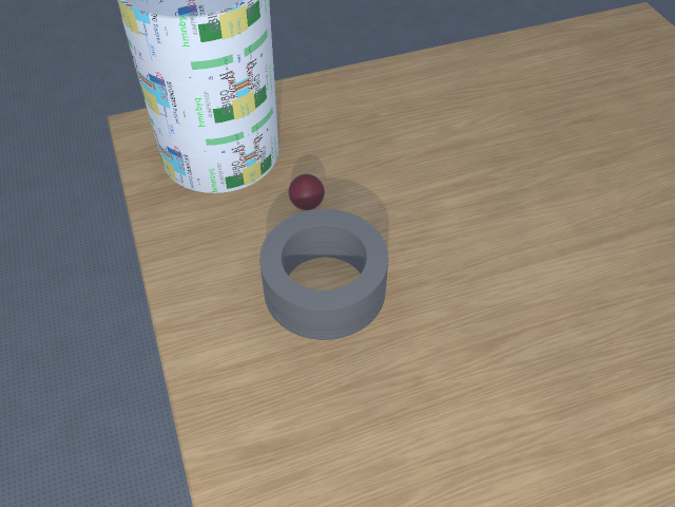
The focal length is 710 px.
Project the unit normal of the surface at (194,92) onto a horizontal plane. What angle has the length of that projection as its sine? ~89 degrees.
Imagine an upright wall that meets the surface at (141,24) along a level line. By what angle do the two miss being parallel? ~1 degree.
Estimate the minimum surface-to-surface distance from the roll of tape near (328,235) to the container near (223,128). ~10.1 cm.
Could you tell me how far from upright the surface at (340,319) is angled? ~0 degrees.
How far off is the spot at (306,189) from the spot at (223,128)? ~10.0 cm.
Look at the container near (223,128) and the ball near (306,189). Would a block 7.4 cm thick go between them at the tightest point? No.
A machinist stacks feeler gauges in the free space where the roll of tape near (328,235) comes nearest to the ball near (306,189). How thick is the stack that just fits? ~3.5 cm.
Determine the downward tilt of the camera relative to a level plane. ~50 degrees.
